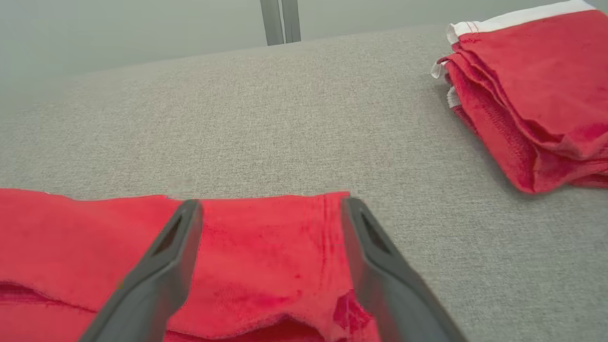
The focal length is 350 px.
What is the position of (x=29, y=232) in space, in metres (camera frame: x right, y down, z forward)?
(-0.193, 0.044, 0.221)

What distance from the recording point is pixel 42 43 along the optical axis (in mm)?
740

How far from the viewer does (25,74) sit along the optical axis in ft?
2.58

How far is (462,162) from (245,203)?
0.16 meters

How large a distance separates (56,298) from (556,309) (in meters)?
0.29

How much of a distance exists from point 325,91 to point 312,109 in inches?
1.30

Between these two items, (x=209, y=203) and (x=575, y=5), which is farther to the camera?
(x=575, y=5)

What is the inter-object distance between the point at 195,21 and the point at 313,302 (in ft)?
2.41

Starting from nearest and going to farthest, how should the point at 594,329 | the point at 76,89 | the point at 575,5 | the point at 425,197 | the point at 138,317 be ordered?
the point at 138,317
the point at 594,329
the point at 425,197
the point at 575,5
the point at 76,89

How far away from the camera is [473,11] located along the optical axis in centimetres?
74.1

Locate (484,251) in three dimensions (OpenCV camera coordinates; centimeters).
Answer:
(10.7, 4.8, 22.2)

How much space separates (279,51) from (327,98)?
0.471ft

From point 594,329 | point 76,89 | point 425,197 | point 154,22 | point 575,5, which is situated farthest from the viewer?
point 154,22

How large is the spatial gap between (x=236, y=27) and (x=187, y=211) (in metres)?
0.73

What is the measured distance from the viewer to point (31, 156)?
321 millimetres

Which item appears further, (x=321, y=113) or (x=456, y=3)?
(x=456, y=3)

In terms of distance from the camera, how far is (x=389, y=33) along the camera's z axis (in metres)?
0.45

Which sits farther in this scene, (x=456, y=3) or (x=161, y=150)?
(x=456, y=3)

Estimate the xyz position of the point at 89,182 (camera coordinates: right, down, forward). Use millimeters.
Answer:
(-189, 10, 286)

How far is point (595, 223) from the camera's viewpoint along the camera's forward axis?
22.8cm

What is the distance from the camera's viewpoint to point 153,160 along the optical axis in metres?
0.30

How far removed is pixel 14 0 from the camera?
67.7cm

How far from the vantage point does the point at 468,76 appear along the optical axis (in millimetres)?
278
